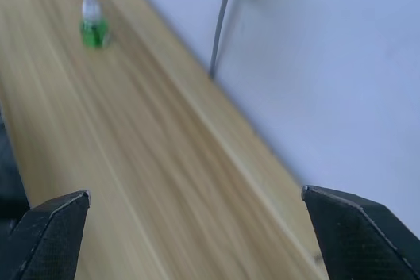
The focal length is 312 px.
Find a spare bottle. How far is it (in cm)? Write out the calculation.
Position in the image: (93, 25)
Opposite edges: (82, 17), (103, 17)
Size in pixels = 103 − 82 = 21 px
True size ≈ 3.4 cm
Distance = focal length × true size / size in pixels = 312 × 3.4 / 21 = 50.5 cm
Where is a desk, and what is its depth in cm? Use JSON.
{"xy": [179, 238], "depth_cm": 35.9}
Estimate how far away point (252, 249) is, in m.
0.36
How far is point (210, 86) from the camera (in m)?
0.49
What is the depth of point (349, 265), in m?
0.08
